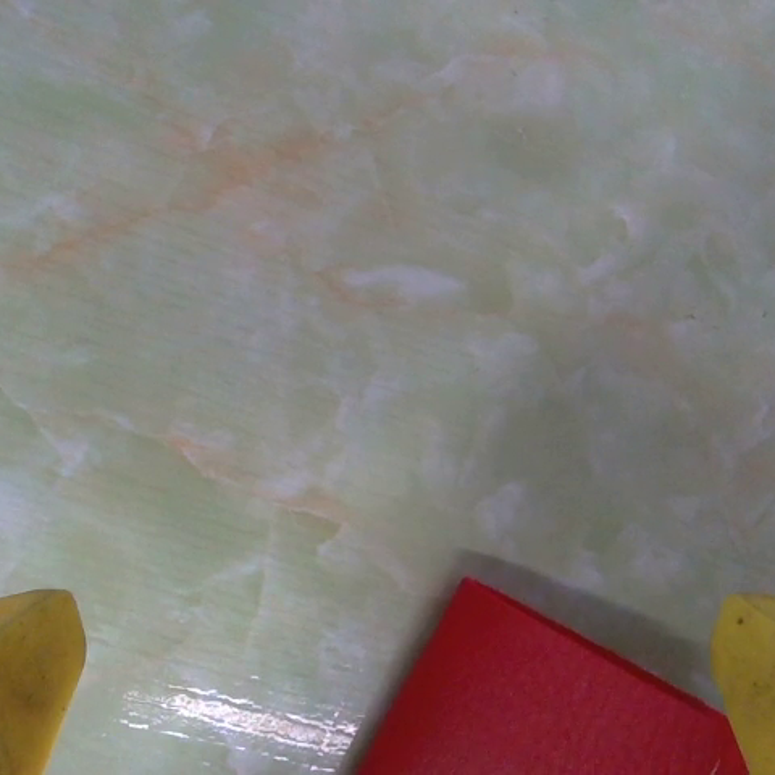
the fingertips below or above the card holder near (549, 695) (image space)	Above.
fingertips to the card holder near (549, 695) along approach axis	1 inch.
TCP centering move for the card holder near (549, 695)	Right by 1 inch; down by 3 inches.
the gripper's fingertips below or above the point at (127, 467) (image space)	Below.
